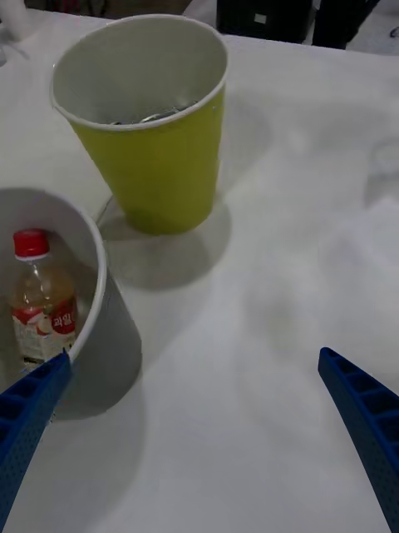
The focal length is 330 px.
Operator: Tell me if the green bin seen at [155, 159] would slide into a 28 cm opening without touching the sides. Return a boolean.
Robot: true
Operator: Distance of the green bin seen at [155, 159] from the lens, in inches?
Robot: 14.3
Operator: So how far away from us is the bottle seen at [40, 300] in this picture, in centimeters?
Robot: 33.8
